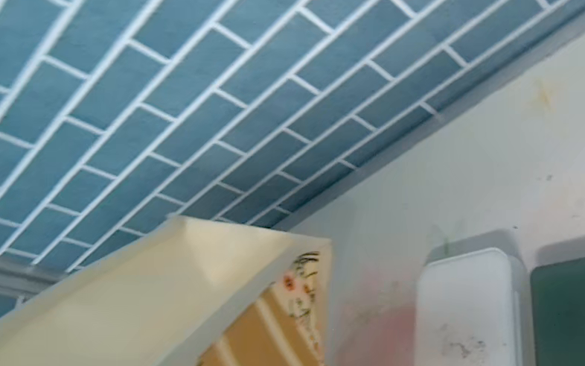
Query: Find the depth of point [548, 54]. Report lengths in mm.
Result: Point [548, 54] sits about 419 millimeters away.
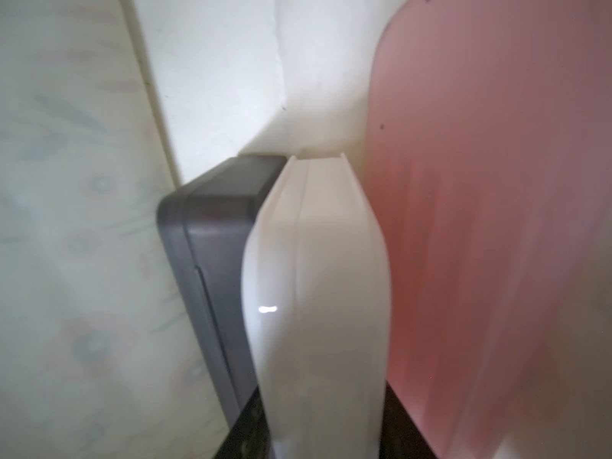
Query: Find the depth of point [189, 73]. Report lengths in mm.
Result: Point [189, 73] sits about 109 millimeters away.
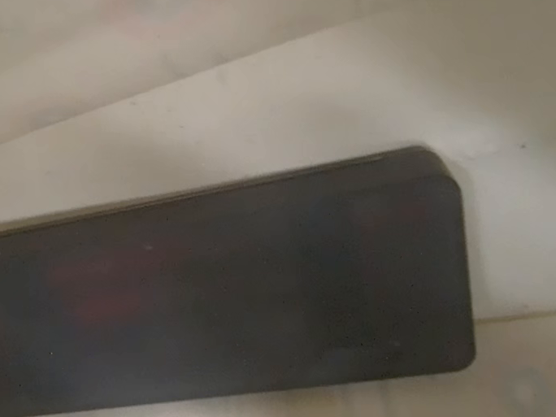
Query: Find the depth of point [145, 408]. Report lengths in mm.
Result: Point [145, 408] sits about 207 millimeters away.
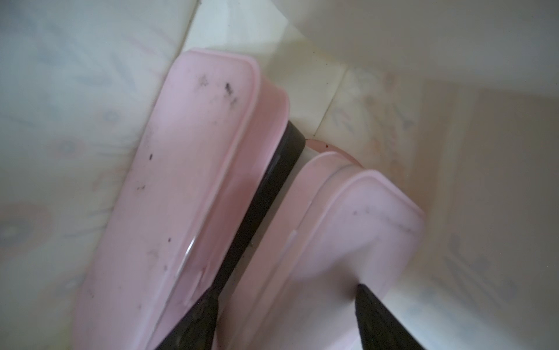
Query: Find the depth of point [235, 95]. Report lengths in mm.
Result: Point [235, 95] sits about 95 millimeters away.
